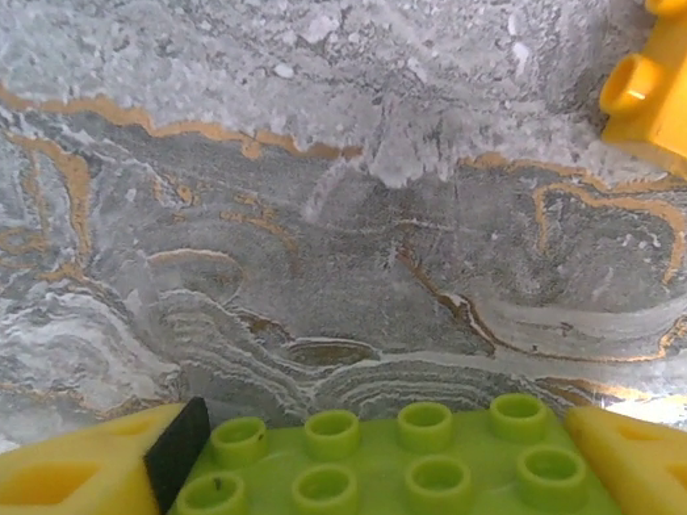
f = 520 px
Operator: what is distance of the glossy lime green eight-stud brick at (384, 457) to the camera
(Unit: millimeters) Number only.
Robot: 83
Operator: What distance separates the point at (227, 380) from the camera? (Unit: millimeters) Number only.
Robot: 96
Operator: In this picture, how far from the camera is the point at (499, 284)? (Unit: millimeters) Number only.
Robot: 90
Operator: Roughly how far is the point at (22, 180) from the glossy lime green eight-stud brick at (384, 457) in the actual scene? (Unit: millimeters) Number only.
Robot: 76
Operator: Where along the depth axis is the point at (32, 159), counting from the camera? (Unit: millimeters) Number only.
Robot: 88
